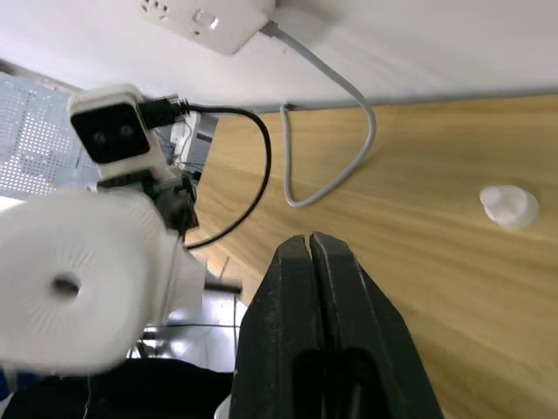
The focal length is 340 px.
### Which one is closer up, point (523,189) or point (398,91)?
A) point (398,91) B) point (523,189)
B

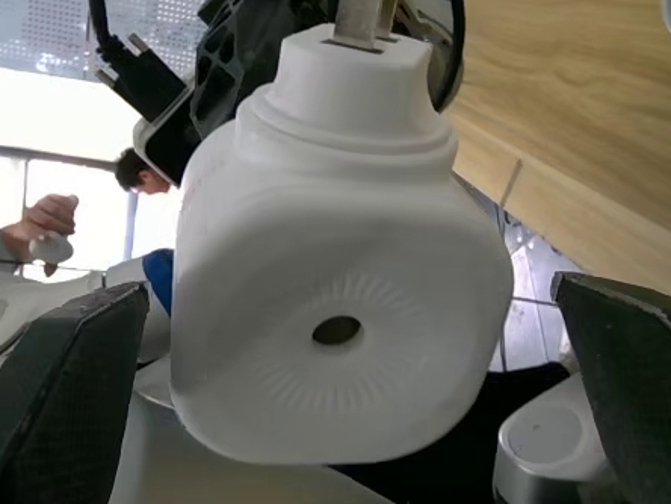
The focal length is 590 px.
### Which one is closer up, point (309,74) or point (219,46)?
A) point (219,46) B) point (309,74)
B

